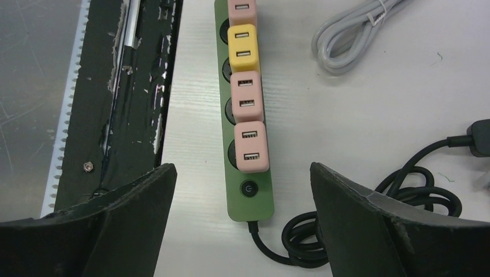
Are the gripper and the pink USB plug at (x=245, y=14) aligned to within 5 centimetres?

Yes.

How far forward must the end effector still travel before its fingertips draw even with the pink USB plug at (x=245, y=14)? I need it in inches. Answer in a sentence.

Along the gripper's pointing direction, the pink USB plug at (x=245, y=14) lies ahead of the fingertips by 6 inches.

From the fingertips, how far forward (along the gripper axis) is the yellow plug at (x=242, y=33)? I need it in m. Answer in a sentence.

For the fingertips to be even with the yellow plug at (x=242, y=33), the arm must advance 0.13 metres.

